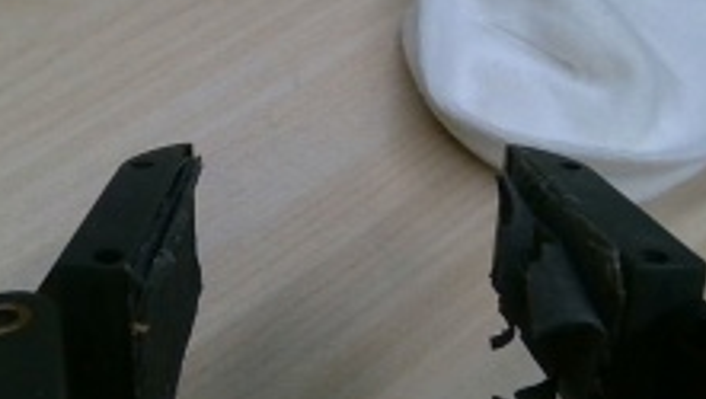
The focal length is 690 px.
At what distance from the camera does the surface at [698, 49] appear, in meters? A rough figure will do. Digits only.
0.18
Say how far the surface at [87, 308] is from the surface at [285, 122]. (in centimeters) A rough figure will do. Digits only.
8
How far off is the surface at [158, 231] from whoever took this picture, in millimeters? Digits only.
79
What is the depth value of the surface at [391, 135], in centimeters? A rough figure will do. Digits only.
15
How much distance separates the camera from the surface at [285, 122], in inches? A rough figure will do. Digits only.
6
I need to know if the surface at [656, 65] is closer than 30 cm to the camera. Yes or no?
yes
